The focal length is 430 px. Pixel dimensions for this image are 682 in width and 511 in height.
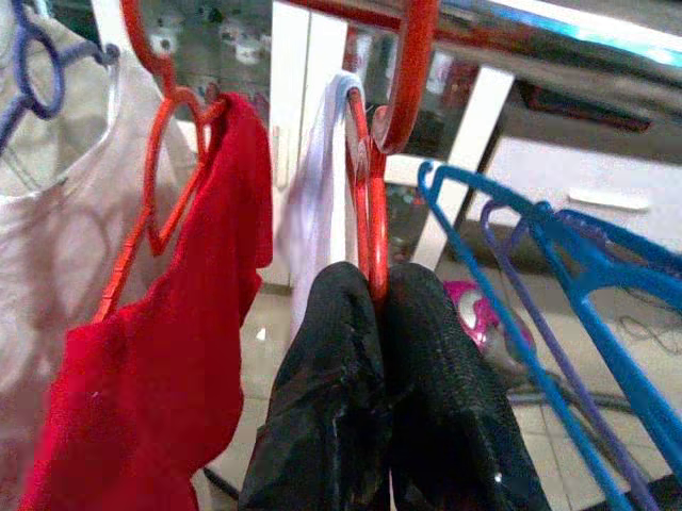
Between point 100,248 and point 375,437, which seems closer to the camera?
point 375,437

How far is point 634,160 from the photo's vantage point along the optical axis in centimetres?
85.1

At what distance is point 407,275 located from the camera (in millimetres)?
86

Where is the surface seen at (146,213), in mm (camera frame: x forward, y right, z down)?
(212, -94, -18)

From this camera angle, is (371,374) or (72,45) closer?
(371,374)

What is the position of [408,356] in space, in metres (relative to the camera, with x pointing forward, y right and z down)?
(0.068, 0.011, 0.017)

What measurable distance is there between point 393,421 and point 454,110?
2.824 feet

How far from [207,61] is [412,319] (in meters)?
0.915

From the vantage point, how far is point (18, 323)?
224mm

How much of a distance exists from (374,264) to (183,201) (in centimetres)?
19.1

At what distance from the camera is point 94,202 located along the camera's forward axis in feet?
0.820

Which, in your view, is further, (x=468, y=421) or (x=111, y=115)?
(x=111, y=115)

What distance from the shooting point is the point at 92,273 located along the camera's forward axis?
9.96 inches

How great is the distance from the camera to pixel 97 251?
25.3cm

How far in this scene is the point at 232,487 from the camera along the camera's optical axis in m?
0.825

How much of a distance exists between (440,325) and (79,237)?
239 mm

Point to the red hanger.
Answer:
(368, 171)

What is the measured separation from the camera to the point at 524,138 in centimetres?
83.5
